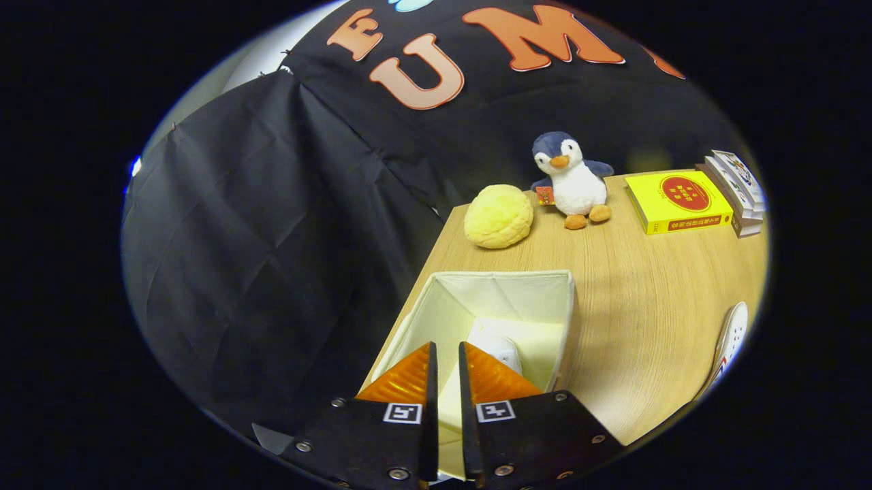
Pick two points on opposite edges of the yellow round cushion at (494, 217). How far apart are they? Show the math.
True size ≈ 15.5 cm
Edges: (464, 217), (533, 217)
Size in pixels = 533 - 464 = 69 px
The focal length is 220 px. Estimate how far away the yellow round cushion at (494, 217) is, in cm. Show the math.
Distance from the camera = focal length · true size / size in pixels = 220 · 15.5 / 69 = 49.4 cm
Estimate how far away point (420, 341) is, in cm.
28.2
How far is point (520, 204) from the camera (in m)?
0.45
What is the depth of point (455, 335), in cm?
35.4
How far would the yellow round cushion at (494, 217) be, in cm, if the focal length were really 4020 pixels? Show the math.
Distance from the camera = focal length · true size / size in pixels = 4020 · 15.5 / 69 = 903.0 cm
